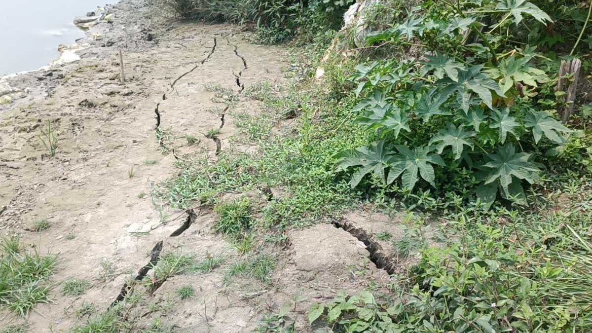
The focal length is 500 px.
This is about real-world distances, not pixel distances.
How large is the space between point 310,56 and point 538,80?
2927 millimetres

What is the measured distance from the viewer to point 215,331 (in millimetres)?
2355

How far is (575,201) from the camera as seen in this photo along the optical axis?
2855 millimetres

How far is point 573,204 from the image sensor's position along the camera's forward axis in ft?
9.29

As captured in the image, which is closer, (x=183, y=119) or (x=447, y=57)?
(x=447, y=57)

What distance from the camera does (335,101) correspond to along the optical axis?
430 centimetres

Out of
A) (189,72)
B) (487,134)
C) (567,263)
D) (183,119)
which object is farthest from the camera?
(189,72)

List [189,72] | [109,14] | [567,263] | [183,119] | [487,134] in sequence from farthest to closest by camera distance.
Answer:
1. [109,14]
2. [189,72]
3. [183,119]
4. [487,134]
5. [567,263]

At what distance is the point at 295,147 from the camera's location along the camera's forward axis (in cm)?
368

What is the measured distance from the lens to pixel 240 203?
3.11 meters

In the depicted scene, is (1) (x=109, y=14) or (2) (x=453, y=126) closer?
(2) (x=453, y=126)

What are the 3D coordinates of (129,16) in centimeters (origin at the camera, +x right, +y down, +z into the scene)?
(-258, -233, 784)

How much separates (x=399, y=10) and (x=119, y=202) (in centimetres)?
283

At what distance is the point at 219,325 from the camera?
2383 mm

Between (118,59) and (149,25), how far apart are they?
159 cm

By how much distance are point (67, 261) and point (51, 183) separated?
103 centimetres

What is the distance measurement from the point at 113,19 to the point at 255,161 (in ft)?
17.6

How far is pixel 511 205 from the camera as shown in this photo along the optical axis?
2900 millimetres

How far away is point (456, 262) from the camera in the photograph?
2.27 m

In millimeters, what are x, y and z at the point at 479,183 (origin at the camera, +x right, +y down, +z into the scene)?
(1084, 102, 2982)

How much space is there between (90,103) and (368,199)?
3108mm

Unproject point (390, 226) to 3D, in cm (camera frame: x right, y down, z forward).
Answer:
(54, 34, 287)
